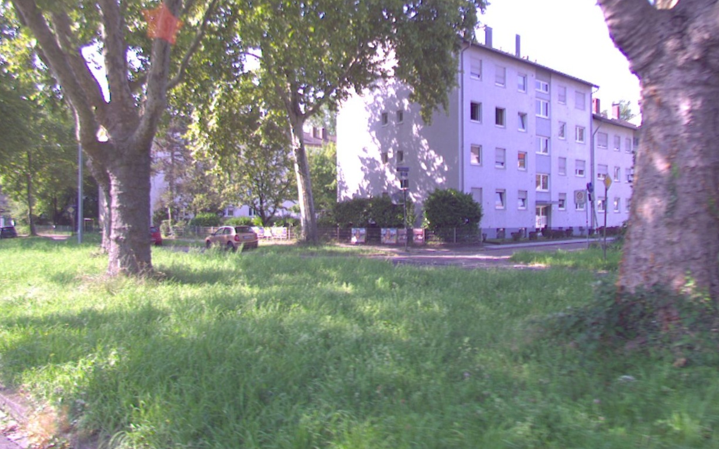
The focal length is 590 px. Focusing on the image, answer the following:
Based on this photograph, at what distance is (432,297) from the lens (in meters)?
8.86

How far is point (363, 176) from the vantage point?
43358 mm

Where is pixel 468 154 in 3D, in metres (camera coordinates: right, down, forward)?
(7.09, -4.35, 37.37)

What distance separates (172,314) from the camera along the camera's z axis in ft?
27.2

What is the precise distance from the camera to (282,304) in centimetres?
865

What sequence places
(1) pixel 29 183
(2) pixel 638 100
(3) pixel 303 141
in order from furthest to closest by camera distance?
(1) pixel 29 183, (3) pixel 303 141, (2) pixel 638 100

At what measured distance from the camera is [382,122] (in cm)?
4195

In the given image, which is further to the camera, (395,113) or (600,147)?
(600,147)

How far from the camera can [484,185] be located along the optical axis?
38.4 meters

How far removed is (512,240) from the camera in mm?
35747

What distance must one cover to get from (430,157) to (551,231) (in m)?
12.6

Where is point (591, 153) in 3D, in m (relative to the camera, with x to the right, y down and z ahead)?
(19.80, -5.90, 48.49)

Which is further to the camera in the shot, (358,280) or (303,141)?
(303,141)

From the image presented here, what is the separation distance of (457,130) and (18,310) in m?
30.2

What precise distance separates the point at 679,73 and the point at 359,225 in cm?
3205

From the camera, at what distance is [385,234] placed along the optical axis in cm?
3474

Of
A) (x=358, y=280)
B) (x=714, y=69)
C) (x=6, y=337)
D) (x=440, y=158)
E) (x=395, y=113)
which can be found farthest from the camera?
(x=395, y=113)

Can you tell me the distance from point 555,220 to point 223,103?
2597cm

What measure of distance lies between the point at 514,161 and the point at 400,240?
12.3 m

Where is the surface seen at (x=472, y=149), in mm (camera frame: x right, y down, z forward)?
(7443, -4767, 37826)

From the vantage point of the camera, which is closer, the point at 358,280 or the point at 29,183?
the point at 358,280

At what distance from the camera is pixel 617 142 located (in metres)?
52.3

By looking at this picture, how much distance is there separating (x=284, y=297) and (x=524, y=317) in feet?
13.5
